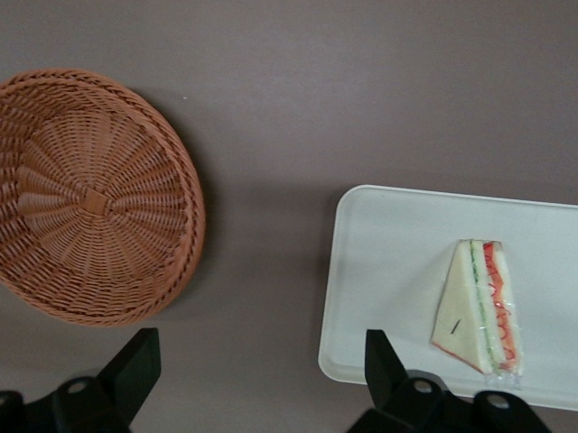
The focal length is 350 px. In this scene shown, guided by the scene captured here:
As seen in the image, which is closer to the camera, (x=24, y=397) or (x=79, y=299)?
(x=79, y=299)

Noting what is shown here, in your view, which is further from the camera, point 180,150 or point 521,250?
point 521,250

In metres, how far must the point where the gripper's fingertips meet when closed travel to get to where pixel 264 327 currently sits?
0.317

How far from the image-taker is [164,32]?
38.4cm

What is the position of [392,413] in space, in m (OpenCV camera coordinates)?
(0.026, 0.049, 0.089)

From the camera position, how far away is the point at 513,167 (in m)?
0.389

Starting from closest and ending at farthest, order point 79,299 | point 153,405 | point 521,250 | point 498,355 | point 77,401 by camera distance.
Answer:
1. point 77,401
2. point 498,355
3. point 521,250
4. point 79,299
5. point 153,405

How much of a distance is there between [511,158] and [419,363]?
278mm

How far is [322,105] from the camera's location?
0.390 meters

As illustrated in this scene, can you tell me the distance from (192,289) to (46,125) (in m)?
0.261

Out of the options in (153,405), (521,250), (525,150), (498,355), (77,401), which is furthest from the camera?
(153,405)

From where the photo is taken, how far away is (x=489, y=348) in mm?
346

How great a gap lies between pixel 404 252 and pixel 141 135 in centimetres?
33.7

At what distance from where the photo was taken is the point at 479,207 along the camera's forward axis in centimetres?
40.2

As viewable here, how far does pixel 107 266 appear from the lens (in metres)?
0.448

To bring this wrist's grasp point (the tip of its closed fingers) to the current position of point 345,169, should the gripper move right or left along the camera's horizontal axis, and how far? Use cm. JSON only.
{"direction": "right", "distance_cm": 7.5}

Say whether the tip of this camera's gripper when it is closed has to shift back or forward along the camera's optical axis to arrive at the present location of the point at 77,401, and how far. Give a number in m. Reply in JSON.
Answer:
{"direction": "back", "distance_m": 0.066}

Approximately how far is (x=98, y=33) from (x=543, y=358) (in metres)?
0.662

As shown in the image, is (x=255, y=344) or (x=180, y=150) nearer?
(x=180, y=150)

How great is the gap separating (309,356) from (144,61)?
1.371 ft

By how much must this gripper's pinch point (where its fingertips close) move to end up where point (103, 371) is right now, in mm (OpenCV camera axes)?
(-50, -3, -49)

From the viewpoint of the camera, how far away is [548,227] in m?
0.401

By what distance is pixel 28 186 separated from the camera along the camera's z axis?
0.430 meters

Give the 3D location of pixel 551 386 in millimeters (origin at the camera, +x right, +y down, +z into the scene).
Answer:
(336, 214, 451)

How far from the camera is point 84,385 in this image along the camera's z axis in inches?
4.14

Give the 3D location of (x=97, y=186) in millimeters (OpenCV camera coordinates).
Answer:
(-233, -42, 418)

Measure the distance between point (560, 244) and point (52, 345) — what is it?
0.684m
